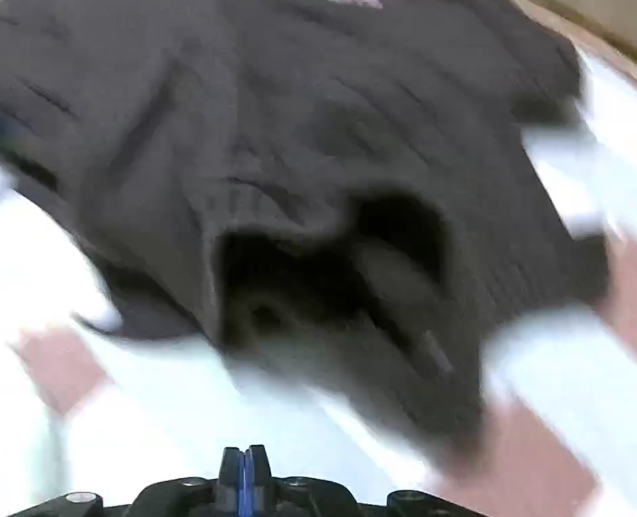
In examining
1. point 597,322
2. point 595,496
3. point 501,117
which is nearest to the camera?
point 595,496

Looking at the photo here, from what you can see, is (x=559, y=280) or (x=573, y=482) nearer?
(x=573, y=482)

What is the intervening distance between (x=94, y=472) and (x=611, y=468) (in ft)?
0.772

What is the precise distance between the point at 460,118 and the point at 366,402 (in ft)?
0.609

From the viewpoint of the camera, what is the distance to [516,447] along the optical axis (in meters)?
0.193

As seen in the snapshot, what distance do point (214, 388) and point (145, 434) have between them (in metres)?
0.038

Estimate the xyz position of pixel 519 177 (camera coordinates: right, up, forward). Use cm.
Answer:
(11.7, 5.0, 27.4)

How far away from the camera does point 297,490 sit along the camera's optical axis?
9.6 centimetres

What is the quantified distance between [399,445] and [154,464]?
0.106m

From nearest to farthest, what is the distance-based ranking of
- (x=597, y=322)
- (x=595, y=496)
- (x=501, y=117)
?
(x=595, y=496) → (x=597, y=322) → (x=501, y=117)

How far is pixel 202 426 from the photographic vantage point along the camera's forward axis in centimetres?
20.3

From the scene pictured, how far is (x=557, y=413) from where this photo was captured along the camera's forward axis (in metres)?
0.199

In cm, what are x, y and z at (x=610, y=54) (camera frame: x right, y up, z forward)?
(26.5, 19.2, 36.6)

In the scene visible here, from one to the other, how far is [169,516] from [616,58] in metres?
0.470

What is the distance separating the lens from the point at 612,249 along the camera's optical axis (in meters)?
0.248

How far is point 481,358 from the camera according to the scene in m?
0.217

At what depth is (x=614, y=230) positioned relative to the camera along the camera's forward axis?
25.5 centimetres

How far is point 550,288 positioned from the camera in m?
0.236

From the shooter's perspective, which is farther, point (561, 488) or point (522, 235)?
point (522, 235)

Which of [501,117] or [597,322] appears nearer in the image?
[597,322]

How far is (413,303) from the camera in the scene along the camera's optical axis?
227 millimetres

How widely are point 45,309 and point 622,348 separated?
11.92 inches

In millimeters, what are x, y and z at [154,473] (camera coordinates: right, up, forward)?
(-69, -91, 191)
